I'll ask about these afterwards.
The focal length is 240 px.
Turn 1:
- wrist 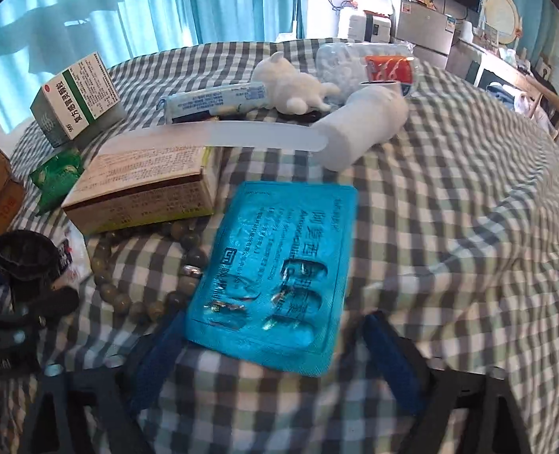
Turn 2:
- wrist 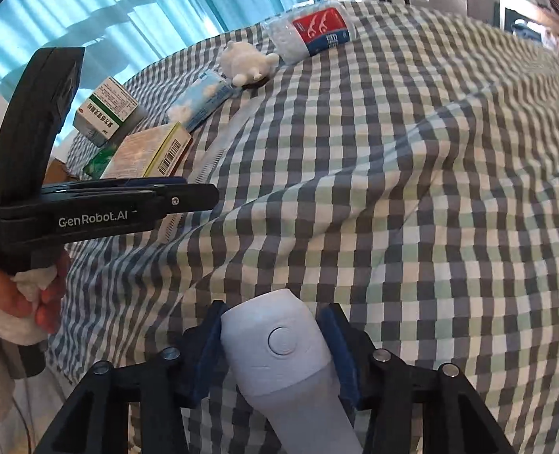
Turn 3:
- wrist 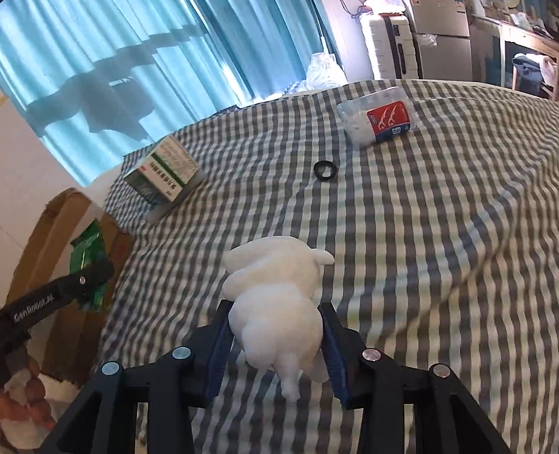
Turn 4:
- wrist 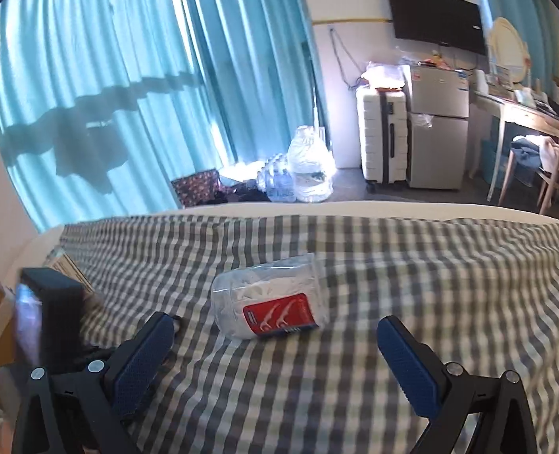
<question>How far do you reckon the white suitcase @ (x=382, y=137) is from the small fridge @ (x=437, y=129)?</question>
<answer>Approximately 351 mm.</answer>
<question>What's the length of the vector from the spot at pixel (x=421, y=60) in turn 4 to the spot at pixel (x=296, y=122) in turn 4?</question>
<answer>My estimate is 1058 mm.</answer>
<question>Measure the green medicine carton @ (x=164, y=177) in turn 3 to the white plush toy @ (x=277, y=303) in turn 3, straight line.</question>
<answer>291 mm</answer>
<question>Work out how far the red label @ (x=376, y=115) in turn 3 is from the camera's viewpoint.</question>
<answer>It's about 240 mm away.</answer>
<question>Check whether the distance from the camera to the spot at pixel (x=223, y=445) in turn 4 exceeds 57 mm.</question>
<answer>yep</answer>
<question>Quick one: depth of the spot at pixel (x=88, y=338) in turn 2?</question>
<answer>160 mm.</answer>
